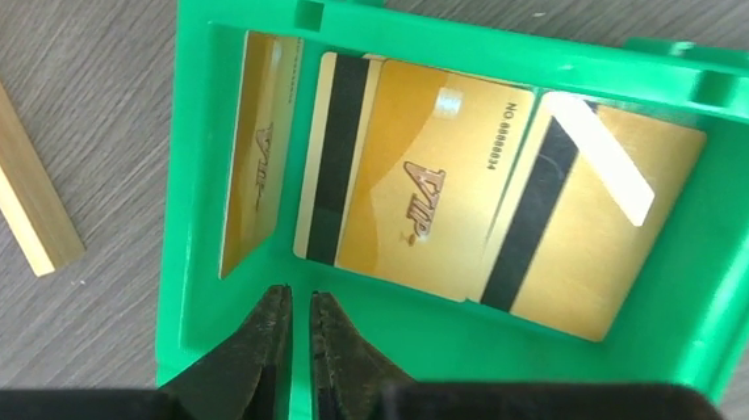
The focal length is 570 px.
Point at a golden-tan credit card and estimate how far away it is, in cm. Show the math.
Position in the image: (580, 219)
Endpoints: (545, 325), (625, 111)
Size in pixels = sqrt((625 - 545)**2 + (325 - 111)**2) = 228 px
Physical size ~ 8.5 cm
Depth = focal length * physical size / size in pixels = 570 * 8.5 / 228 = 21.2 cm
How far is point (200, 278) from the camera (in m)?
0.182
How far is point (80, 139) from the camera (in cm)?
26.2
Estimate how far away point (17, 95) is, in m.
0.263
